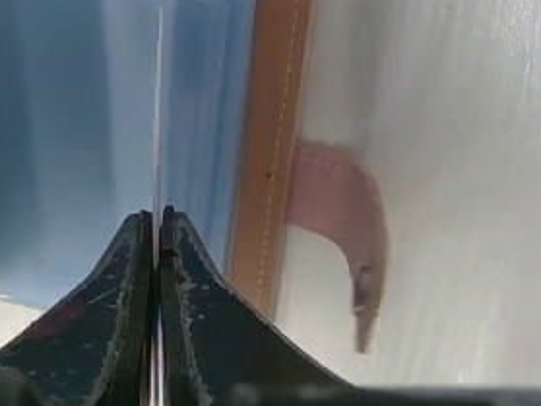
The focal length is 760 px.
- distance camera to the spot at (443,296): 189 mm
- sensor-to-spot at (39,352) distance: 80 mm
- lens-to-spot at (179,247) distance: 120 mm
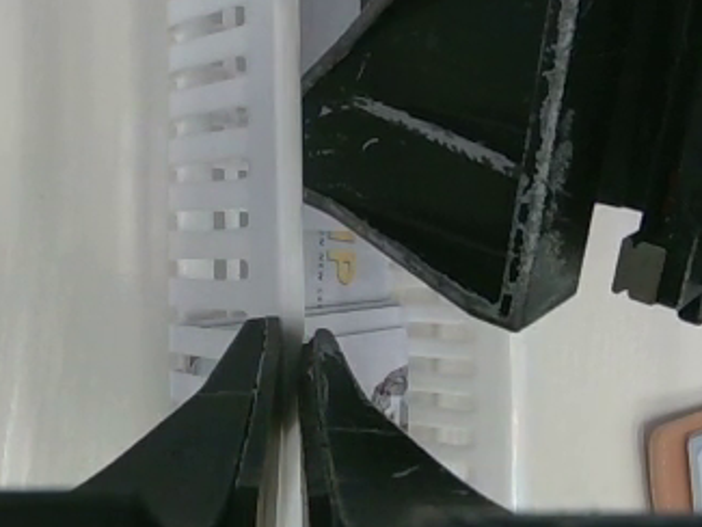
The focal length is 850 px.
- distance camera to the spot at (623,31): 121 mm
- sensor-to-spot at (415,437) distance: 238 mm
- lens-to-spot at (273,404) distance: 104 mm
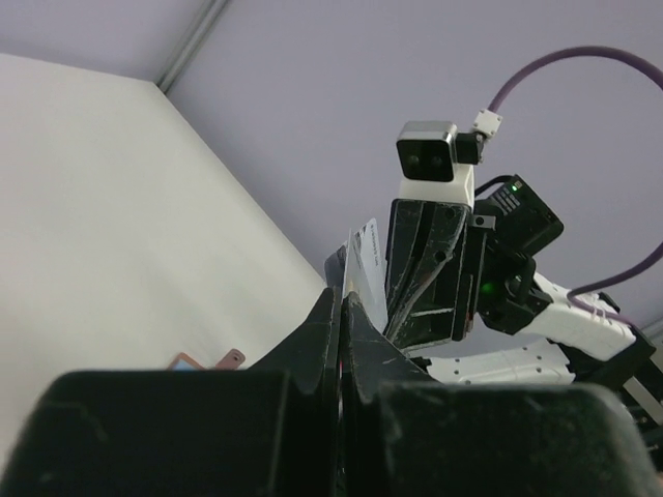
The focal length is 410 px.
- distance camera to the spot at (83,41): 687 mm
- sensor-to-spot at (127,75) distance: 820 mm
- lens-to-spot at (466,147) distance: 295 mm
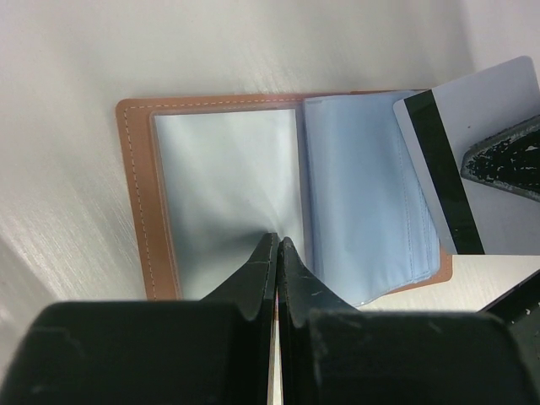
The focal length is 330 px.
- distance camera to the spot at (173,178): 135 mm
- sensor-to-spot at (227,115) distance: 138 mm
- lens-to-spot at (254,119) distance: 141 mm
